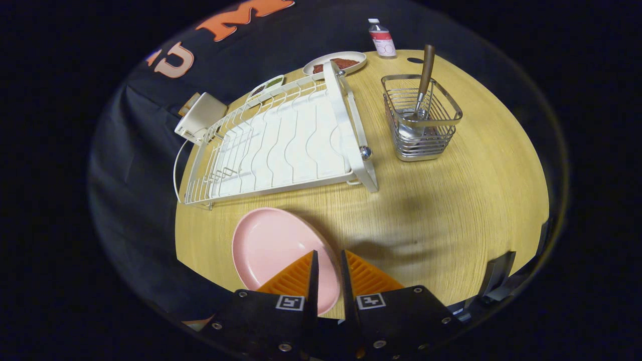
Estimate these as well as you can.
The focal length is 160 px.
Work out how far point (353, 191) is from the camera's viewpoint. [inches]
Its depth is about 8.6 in.
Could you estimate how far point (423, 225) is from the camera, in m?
0.169 m or so.
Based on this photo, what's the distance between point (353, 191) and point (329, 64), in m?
That's roughly 0.195 m.
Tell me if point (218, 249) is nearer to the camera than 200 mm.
no
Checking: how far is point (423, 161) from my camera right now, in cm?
Somewhere near 19.2 cm.
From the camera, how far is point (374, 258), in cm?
I'd say 17.8 cm.
